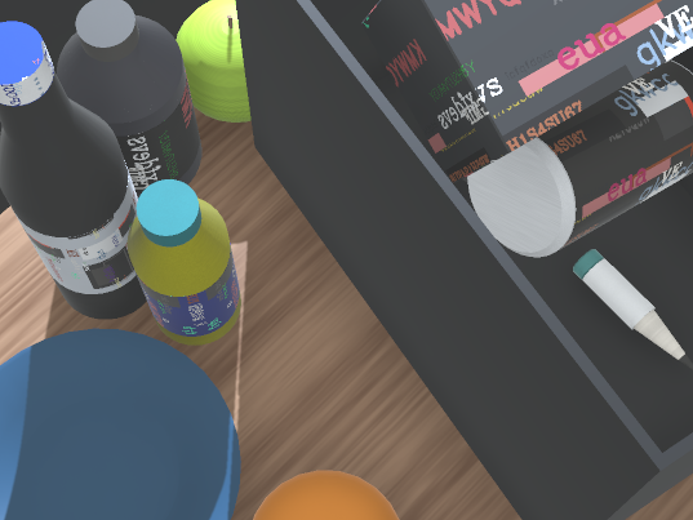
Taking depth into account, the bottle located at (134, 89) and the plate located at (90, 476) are 21.0 cm apart.
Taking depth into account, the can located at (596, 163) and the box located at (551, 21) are 9.3 cm apart.
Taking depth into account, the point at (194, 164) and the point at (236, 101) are 4.9 cm apart.
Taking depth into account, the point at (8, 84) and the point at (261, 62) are 16.4 cm apart.
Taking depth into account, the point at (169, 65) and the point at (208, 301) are 12.6 cm apart.
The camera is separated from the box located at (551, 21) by 49.4 cm.
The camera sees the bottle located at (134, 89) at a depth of 61.9 cm.
